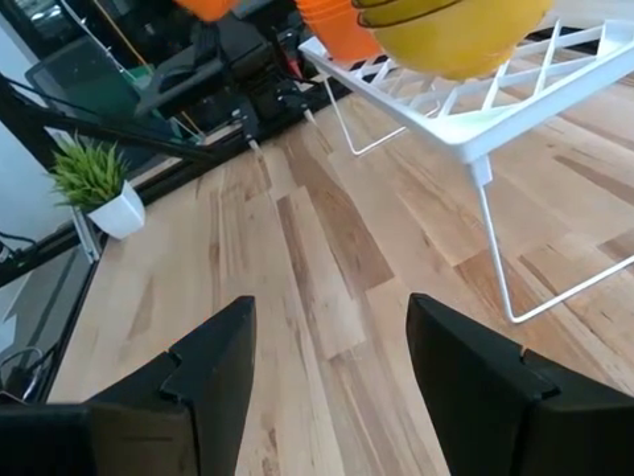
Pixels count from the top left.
Q1. how far to the tray leg at pixel (480,167) from gripper tips in each direction
Measure in inches. Roughly is fine.
A1. 3 inches to the right, 1 inch up, 5 inches forward

